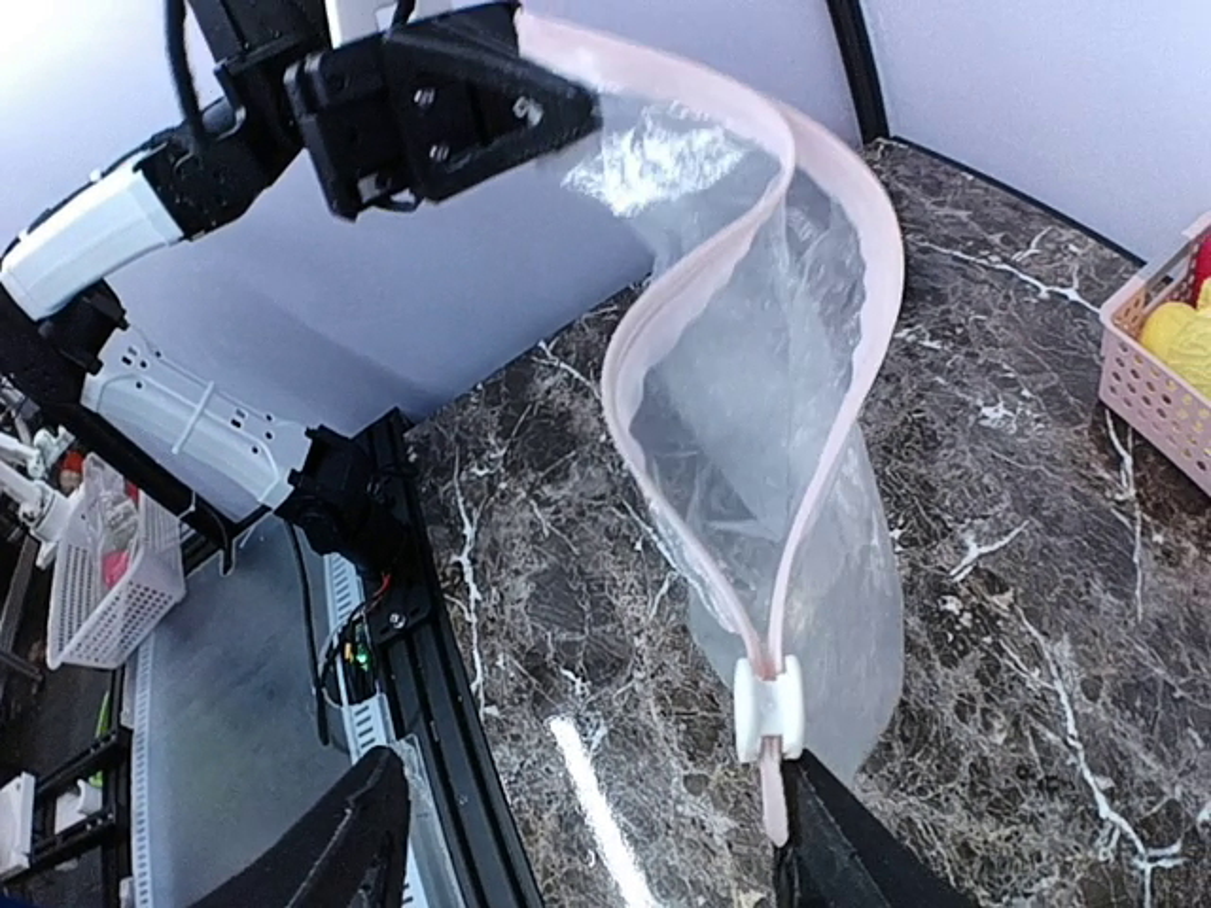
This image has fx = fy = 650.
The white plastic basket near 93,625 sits 64.1 centimetres from the camera.
